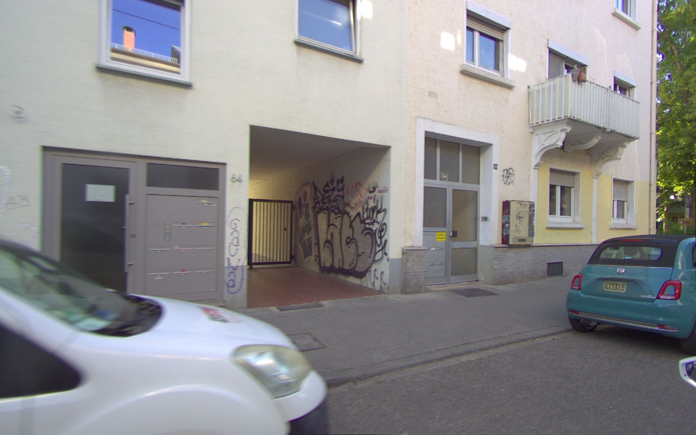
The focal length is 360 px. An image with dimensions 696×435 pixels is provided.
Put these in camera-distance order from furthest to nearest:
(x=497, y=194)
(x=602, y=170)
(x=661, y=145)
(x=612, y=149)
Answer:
1. (x=661, y=145)
2. (x=602, y=170)
3. (x=612, y=149)
4. (x=497, y=194)

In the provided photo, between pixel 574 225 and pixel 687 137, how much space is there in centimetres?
900

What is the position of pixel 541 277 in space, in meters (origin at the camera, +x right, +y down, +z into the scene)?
(4.97, 1.45, 9.33)

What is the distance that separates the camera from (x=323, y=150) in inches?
336

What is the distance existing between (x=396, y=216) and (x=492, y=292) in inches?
102

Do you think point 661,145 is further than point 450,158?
Yes

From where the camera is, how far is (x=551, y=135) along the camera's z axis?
8.98 meters

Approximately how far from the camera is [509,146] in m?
8.93

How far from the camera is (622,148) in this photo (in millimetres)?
12126

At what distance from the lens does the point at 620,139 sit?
10261 millimetres

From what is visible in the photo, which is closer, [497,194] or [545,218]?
[497,194]

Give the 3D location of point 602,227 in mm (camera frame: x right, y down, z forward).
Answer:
(8142, 236, 11534)

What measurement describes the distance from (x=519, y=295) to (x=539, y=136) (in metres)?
4.20

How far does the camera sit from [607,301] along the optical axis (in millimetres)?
4936

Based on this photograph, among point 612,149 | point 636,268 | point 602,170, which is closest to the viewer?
point 636,268

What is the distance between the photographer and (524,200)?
885cm

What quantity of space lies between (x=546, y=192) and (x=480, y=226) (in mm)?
2623

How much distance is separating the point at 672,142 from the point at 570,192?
9172 millimetres

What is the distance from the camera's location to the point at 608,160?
11.7 m

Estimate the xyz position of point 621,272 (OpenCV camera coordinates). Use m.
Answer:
(3.79, 0.70, 4.99)

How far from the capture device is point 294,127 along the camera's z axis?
601 cm

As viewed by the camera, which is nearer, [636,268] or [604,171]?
[636,268]

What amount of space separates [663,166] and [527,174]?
13634 mm
